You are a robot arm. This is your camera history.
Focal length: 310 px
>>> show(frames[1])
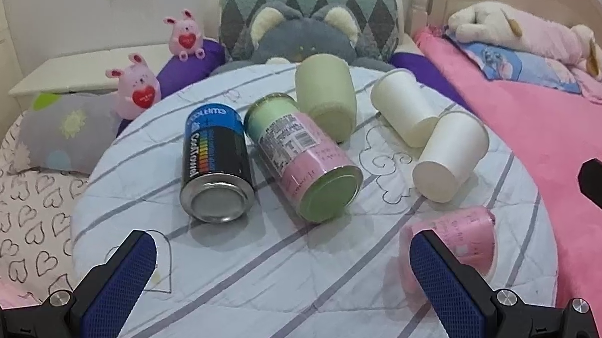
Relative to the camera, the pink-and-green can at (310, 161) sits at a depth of 25 cm.
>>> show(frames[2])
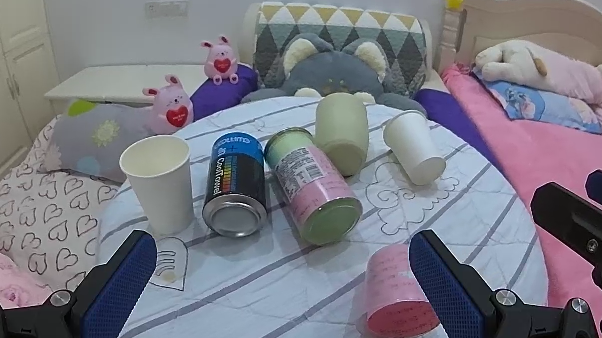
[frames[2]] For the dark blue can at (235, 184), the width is 6 cm.
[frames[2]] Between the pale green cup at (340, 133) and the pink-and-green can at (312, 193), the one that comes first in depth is the pink-and-green can.
